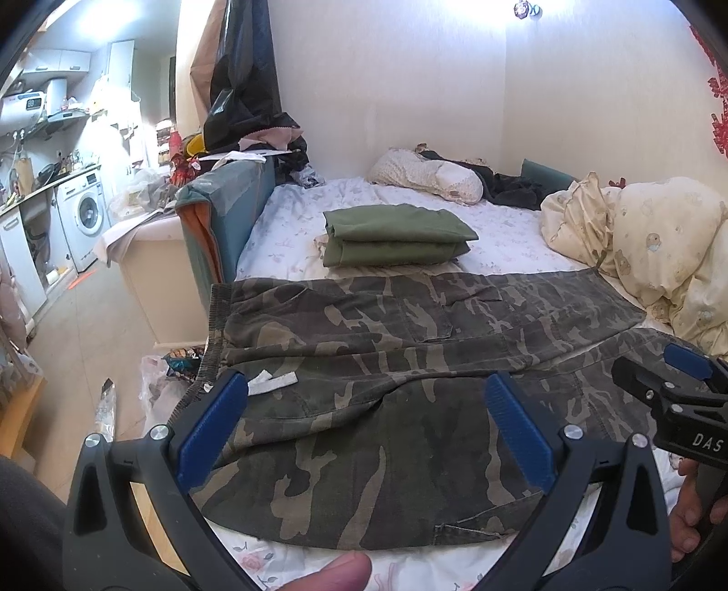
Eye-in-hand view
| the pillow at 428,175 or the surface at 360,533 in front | The surface at 360,533. |
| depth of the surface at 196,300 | 68.9 centimetres. |
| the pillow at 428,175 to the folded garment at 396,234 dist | 87.4 centimetres. |
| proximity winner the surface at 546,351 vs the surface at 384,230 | The surface at 546,351. |
